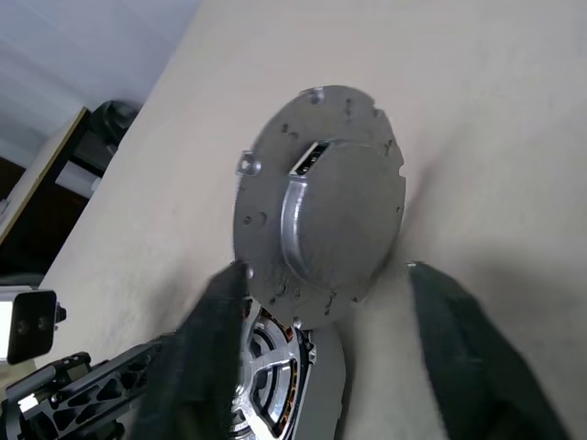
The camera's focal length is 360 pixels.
1. Distance between the surface at (x=217, y=340) and the surface at (x=389, y=410) please
No need to be exact. Reply in plain English.
Around 106 millimeters.
2. Need depth of the surface at (x=264, y=211) from the camera. No need to be exact. Reply in plain English.
Estimated at 110 millimeters.
3. From the camera, how far is the surface at (x=389, y=410)? No need to be exact. Reply in plain English.
About 144 millimeters.
4. I want to know how far the surface at (x=217, y=340) is from the camera. No need to be exact. Reply in plain English.
That's 69 millimeters.
5. Depth check: which is nearer the camera, the surface at (x=261, y=360) or the surface at (x=232, y=379)? Reply in plain English.
Going with the surface at (x=232, y=379).
6. Where along the depth axis is the surface at (x=183, y=250), counting from the camera? No need to be exact. Reply in plain English.
Depth: 329 millimeters.
7. Guess how far the surface at (x=69, y=425) is from the lens. No need to be exact. Reply in plain English.
176 millimeters from the camera.
8. Give me the direct distance from the surface at (x=232, y=379) to the surface at (x=183, y=250). No need to be exact. Reply in plain English.
They're about 269 millimeters apart.
